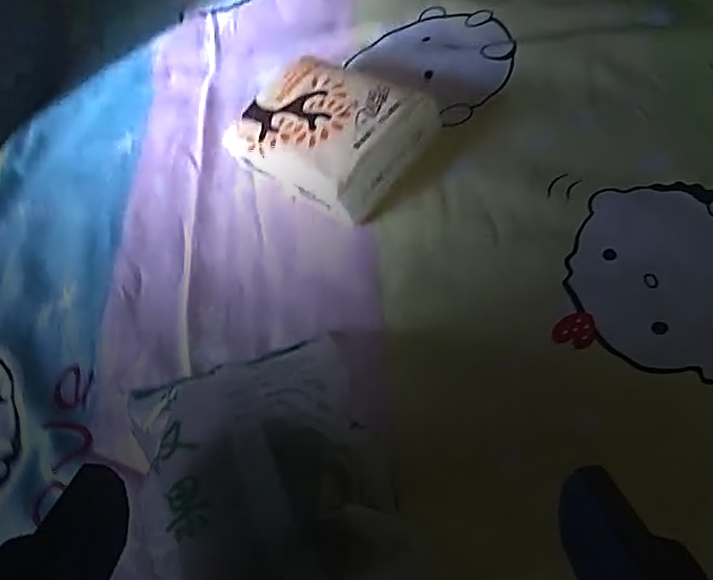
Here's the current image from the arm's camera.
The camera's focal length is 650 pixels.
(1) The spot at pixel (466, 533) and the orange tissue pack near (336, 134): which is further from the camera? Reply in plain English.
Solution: The orange tissue pack near (336, 134) is the farther one.
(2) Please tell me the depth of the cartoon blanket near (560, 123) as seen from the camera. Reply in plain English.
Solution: Close to 213 millimeters.
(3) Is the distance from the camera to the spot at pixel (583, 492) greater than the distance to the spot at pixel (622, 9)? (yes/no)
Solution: No
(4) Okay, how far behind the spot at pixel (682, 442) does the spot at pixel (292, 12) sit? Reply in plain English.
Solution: by 166 millimeters
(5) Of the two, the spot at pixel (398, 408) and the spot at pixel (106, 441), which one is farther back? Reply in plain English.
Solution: My answer is the spot at pixel (106, 441).
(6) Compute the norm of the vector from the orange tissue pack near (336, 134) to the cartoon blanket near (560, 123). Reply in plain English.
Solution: The distance is about 79 millimeters.
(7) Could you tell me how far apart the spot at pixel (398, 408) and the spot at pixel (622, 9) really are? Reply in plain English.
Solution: 182 millimeters or so.
